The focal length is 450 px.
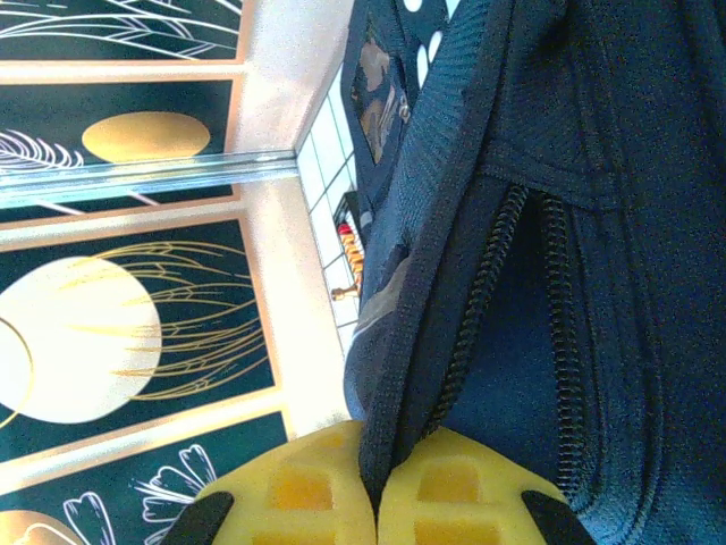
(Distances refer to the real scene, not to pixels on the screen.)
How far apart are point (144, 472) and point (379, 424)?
757 mm

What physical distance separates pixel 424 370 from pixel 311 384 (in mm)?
753

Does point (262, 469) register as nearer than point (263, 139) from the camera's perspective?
Yes

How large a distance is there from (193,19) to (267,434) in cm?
61.1

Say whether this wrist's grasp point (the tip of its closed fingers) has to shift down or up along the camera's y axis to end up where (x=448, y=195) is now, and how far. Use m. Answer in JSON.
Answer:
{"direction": "up", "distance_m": 0.047}

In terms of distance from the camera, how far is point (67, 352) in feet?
2.248

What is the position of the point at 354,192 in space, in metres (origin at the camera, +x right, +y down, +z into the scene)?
(-0.010, -0.105, 0.556)

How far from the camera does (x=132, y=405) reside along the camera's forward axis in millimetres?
701

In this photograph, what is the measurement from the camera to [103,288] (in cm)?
71.8

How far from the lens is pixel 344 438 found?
8.0 centimetres

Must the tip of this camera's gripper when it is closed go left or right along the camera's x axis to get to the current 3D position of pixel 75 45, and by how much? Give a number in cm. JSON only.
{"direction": "left", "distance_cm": 30.6}

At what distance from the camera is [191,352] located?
2.442 feet

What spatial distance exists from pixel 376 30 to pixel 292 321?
22.94 inches

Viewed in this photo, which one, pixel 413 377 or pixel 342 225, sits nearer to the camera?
pixel 413 377

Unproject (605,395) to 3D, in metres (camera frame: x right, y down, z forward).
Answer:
(0.046, 0.022, 0.084)

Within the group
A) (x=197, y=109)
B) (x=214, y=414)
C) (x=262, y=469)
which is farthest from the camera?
(x=214, y=414)

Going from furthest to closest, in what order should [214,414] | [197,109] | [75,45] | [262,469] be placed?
[214,414]
[197,109]
[75,45]
[262,469]

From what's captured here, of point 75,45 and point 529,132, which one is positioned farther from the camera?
point 75,45

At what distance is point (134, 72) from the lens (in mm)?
529

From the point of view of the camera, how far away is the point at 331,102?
1.923 ft

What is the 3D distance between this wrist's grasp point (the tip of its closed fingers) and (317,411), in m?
0.732

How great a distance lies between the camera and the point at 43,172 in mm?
691

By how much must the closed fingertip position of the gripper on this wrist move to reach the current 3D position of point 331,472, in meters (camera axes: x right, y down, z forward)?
(-0.007, -0.004, -0.023)

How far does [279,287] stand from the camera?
0.811 meters

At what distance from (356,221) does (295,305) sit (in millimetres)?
313

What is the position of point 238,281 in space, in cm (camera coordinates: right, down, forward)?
(-21.9, 0.7, 79.2)

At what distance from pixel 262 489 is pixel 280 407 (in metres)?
0.746
